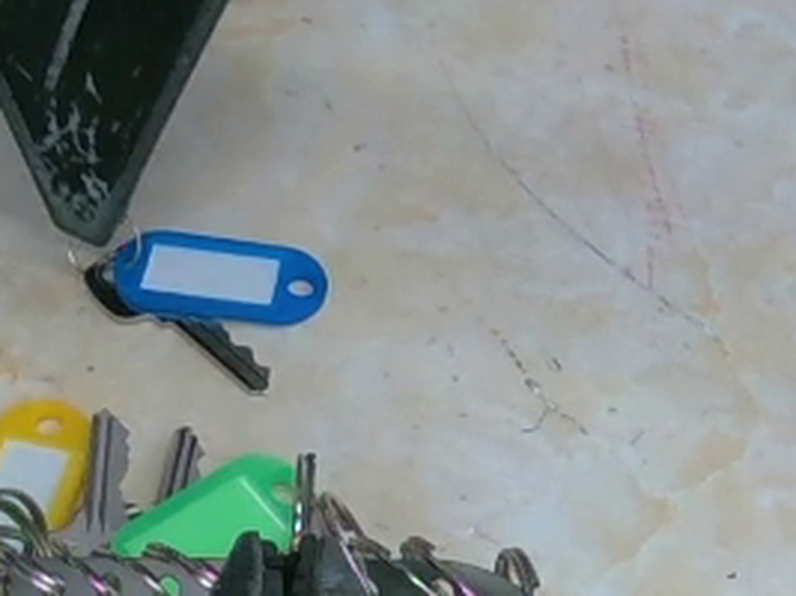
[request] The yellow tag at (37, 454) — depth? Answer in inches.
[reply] 9.5 in
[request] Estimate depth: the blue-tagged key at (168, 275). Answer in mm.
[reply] 265 mm
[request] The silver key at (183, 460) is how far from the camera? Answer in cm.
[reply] 24.0 cm
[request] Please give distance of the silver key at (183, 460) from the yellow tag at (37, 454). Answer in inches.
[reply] 1.2 in
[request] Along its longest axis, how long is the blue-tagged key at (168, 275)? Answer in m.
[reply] 0.049 m
